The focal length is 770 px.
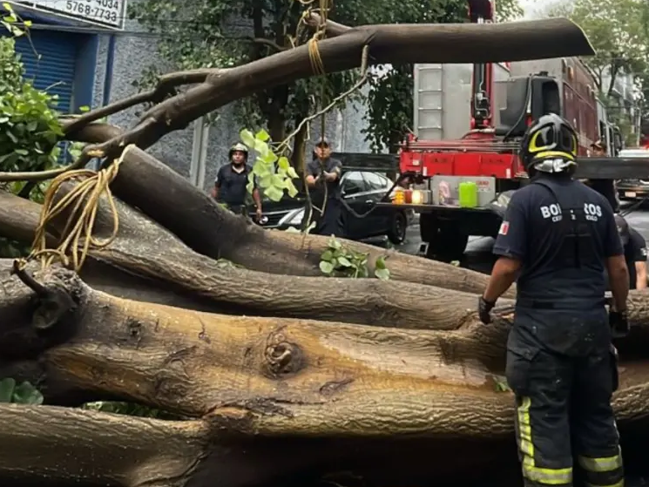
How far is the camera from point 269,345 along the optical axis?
132 inches

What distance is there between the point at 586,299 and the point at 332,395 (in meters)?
1.10

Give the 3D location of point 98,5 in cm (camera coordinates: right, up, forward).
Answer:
(-374, 395, 1303)

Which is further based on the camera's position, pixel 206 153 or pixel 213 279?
pixel 206 153

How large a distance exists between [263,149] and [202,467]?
66.7 inches

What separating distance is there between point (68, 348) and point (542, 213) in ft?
6.65

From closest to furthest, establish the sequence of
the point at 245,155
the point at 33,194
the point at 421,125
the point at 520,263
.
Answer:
the point at 520,263, the point at 33,194, the point at 245,155, the point at 421,125

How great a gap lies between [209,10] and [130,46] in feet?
7.12

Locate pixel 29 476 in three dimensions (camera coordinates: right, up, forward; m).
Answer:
(-1.12, -0.89, 2.99)

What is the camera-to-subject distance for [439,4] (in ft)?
46.2

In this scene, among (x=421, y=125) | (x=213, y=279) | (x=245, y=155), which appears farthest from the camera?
(x=421, y=125)

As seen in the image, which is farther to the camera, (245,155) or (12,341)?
(245,155)

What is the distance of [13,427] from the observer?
9.57 feet

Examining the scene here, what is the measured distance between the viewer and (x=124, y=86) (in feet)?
45.8

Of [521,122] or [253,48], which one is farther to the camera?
[253,48]

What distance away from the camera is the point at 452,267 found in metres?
4.75

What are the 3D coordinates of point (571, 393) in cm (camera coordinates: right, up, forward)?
(101, -62, 314)

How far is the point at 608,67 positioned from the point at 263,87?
43029 mm

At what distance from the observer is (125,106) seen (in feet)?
14.8

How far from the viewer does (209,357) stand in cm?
330

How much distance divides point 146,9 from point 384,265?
32.2 ft

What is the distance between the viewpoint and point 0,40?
6.17 meters

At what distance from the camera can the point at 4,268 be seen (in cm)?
385
